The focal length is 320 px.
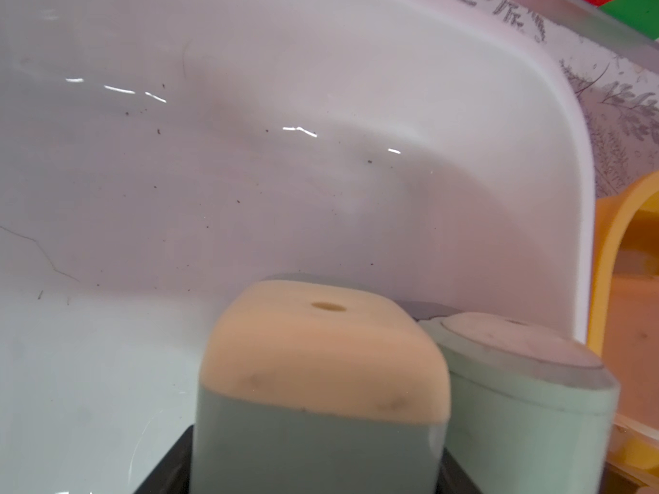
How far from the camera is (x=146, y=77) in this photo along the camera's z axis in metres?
0.122

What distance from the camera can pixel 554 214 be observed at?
0.133 m

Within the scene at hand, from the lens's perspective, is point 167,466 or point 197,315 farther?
point 197,315

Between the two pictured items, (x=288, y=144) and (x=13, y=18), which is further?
(x=288, y=144)

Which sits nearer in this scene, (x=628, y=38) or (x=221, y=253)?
(x=221, y=253)

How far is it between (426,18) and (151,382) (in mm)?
160

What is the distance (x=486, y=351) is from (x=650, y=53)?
331 millimetres

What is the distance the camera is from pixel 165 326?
0.436 feet

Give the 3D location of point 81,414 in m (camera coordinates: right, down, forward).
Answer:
(-0.100, 0.063, 0.122)

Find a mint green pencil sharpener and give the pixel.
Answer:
[317, 425]

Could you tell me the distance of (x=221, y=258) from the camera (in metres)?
0.141

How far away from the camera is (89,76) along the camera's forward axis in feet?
0.387

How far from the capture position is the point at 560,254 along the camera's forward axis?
0.430 feet

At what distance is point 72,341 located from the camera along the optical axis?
120 mm

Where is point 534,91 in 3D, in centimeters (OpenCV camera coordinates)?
(7.4, -5.2, 12.2)

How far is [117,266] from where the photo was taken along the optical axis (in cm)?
12.5

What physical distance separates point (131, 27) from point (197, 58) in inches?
0.83
